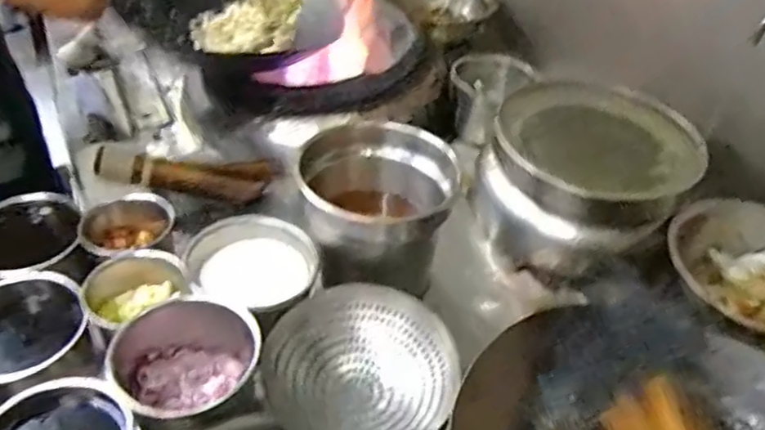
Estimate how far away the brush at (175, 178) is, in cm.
112.9
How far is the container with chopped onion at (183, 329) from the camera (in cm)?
75.4
